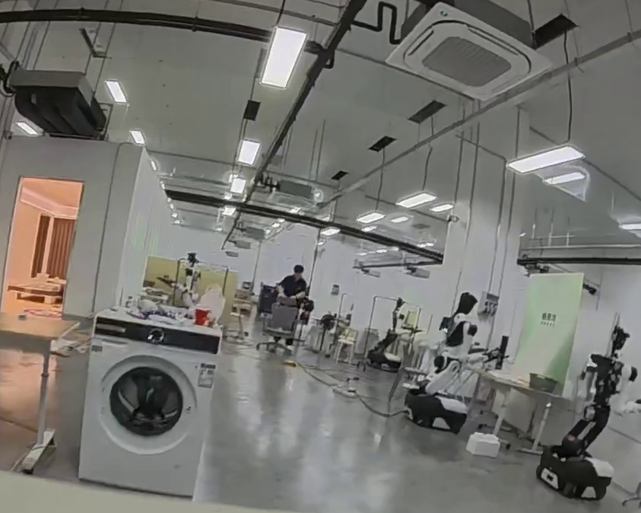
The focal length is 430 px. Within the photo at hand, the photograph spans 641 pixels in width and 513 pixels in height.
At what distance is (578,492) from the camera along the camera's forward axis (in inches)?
118.24

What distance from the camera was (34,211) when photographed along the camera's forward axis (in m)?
6.21

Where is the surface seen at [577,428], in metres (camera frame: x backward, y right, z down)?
(-3.347, 2.417, 1.343)

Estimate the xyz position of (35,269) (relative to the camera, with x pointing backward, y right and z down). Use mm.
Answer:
(-6214, -4715, -18)

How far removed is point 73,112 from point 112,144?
42.54 inches

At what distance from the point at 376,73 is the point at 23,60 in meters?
5.53

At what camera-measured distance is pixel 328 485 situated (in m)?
2.35

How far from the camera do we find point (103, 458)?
1641mm

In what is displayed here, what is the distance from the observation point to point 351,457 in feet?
9.79

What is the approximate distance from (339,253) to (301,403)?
4.25 m

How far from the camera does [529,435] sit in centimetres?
485.0

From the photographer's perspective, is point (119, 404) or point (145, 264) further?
point (145, 264)

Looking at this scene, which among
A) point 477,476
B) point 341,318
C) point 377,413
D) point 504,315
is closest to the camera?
point 477,476

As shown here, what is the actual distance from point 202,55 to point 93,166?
9.363 ft

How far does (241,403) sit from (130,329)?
231.3cm

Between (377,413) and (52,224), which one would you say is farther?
(52,224)

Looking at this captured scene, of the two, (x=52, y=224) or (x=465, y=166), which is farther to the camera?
(x=465, y=166)

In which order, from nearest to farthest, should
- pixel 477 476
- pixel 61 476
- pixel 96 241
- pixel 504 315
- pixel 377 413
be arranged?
pixel 61 476 < pixel 477 476 < pixel 377 413 < pixel 96 241 < pixel 504 315

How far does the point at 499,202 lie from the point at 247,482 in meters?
6.37

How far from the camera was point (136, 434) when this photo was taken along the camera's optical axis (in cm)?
175.1

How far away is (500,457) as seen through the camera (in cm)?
383.6

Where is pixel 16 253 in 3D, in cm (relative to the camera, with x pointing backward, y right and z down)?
(-607.0, -500.1, -31.6)

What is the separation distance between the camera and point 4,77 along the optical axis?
4802mm
